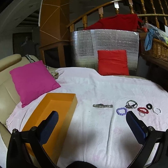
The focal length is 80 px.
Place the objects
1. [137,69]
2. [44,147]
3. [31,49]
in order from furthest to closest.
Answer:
1. [31,49]
2. [137,69]
3. [44,147]

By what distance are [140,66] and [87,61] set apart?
0.855 meters

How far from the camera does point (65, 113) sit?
0.386 meters

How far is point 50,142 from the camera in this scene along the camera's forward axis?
249 mm

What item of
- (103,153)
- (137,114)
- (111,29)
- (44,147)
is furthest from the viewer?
(111,29)

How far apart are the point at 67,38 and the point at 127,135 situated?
1.323 metres

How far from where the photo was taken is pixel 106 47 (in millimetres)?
1028

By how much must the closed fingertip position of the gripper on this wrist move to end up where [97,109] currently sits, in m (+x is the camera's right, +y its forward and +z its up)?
(0.057, 0.272, -0.093)

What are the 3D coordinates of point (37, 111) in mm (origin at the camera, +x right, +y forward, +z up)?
(-268, 372, -147)

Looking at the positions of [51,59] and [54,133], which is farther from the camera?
[51,59]

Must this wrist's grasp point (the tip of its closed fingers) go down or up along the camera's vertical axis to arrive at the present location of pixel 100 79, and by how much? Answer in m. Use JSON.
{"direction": "up", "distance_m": 0.089}

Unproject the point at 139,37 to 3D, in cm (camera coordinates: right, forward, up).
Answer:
(73.9, 76.1, 66.3)

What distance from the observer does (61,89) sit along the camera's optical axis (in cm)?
66.7

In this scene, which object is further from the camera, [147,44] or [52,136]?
[147,44]

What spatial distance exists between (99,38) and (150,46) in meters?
0.696

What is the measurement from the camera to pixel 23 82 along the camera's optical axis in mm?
518

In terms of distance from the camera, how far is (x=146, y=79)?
0.711 meters

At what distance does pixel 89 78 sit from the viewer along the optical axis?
739 mm

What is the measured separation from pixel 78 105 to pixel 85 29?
1081mm

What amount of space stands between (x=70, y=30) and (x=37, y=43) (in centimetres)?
403.7

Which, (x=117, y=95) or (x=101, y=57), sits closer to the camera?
(x=117, y=95)

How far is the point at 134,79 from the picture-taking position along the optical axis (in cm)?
67.7

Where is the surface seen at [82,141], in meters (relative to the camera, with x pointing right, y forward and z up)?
(-0.010, 0.254, -0.226)

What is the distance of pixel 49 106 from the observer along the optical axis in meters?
0.451

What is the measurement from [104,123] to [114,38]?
1082mm

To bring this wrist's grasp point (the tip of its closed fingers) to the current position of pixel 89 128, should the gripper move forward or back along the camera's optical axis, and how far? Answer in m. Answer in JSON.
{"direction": "forward", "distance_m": 0.175}

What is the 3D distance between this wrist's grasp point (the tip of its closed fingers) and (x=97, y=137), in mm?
219
